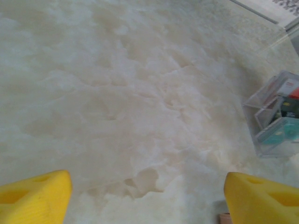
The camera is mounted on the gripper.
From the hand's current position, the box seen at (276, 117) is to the right.
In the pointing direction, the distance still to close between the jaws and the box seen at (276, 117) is 18.4 cm.
